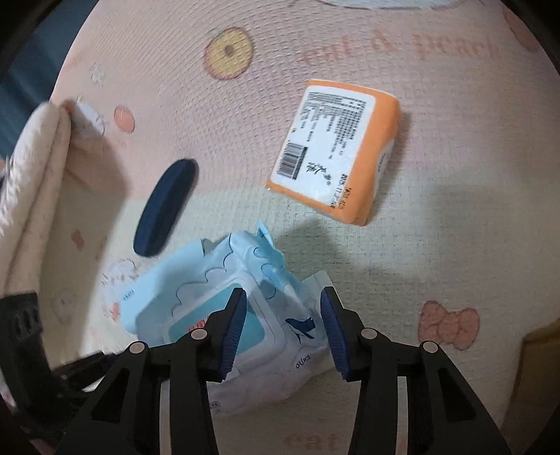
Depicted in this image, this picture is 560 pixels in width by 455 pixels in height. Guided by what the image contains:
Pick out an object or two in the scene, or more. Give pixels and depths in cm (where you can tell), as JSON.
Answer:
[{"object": "cardboard box", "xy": [539, 350]}, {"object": "orange packet", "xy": [335, 154], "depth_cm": 14.7}, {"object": "wipes pack", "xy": [265, 280], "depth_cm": 13.1}]

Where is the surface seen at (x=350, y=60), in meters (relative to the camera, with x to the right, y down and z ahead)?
(0.063, -0.160, 0.137)

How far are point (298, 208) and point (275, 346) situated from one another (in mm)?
126

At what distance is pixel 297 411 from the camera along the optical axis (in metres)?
0.124

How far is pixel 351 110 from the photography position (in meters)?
0.140

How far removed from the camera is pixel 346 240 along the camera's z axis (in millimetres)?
169

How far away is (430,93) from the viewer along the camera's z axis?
0.126 metres

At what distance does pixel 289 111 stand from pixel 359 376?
0.743 feet

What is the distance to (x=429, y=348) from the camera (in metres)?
0.060

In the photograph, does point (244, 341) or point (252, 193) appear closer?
point (244, 341)

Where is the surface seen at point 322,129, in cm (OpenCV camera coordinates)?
(3.3, -8.5, 15.2)

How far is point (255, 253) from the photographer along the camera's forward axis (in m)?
0.134

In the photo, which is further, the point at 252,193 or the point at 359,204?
the point at 252,193

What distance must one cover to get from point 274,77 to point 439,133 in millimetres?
171

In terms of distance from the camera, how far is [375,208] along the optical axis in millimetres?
171

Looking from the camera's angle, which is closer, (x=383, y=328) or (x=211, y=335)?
(x=211, y=335)

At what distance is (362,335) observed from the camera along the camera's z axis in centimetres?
7.3

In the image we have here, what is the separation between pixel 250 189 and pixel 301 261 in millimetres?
108
